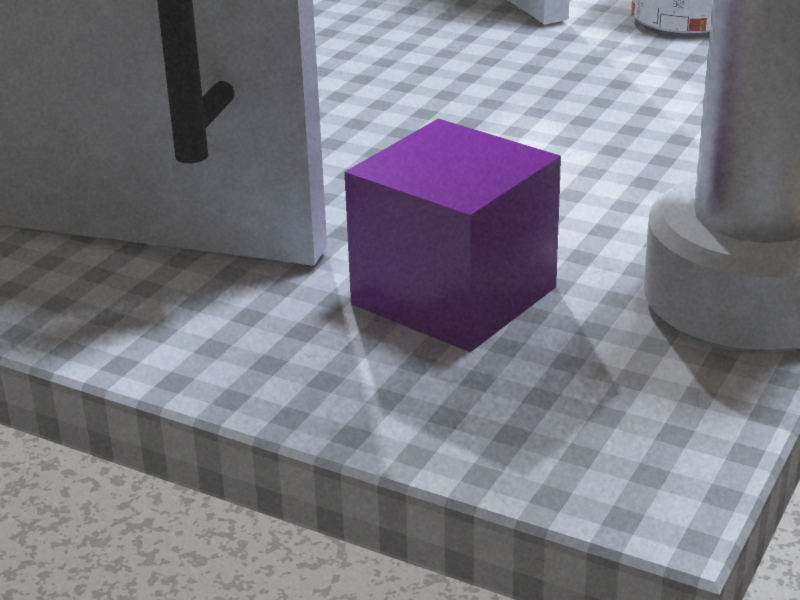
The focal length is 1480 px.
From where the camera sits, does the cube at (x=453, y=231) lie nearer than the point at (x=632, y=244)?
A: Yes B: No
A
Looking at this photo, what's the depth of the point at (x=750, y=335)?
A: 9.7 cm B: 16.4 cm C: 47.2 cm D: 27.8 cm
C
Estimate the camera's range to the point at (x=435, y=447).
A: 24.6 cm B: 13.7 cm C: 44.1 cm D: 79.0 cm
C
whether the point at (x=686, y=37) is farther from the viewer than the point at (x=558, y=527)
A: Yes B: No
A
